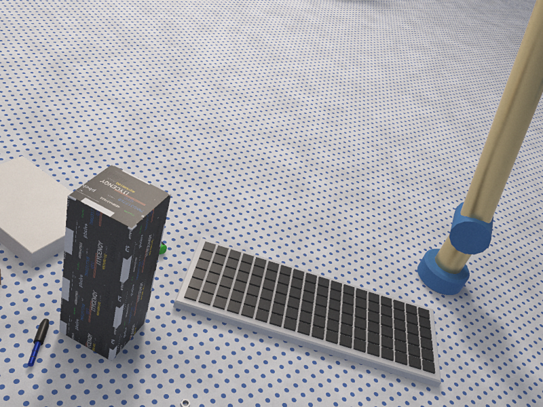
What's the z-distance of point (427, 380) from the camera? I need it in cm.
73.4

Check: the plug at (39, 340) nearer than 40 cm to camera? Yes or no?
No

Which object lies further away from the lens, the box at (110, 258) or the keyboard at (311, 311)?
keyboard

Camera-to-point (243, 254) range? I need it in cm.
81.3

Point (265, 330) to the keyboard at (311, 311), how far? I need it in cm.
7.3

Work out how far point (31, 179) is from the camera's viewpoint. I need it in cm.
80.1

